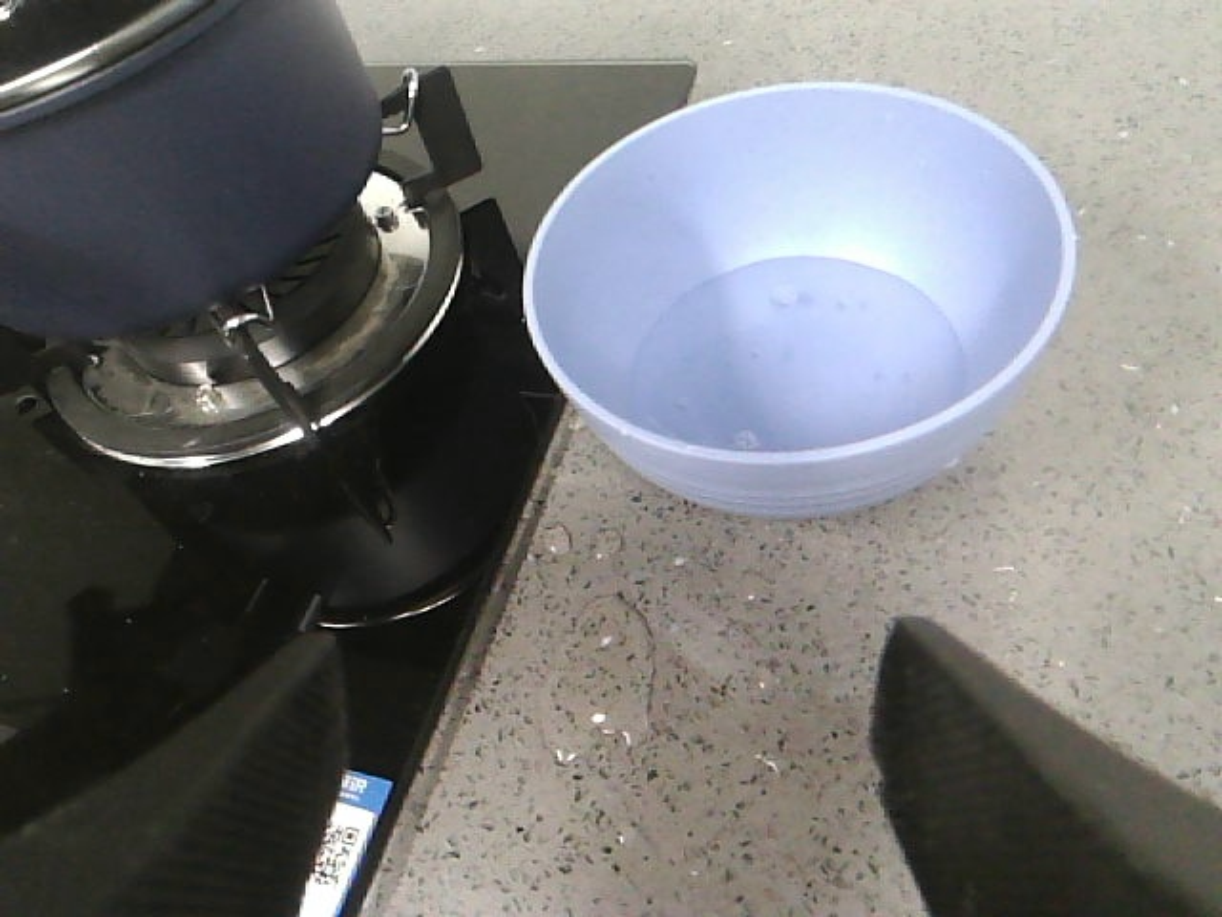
Does the width of the bowl located at (799, 287) fall short of 240 mm?
Answer: yes
Someone wants to drag the pot located at (188, 142) to the bowl located at (799, 287). Do they drag it right or left in the picture?
Answer: right
To drag the pot located at (188, 142) across to the bowl located at (799, 287), does it go up or down in the image?
Answer: down
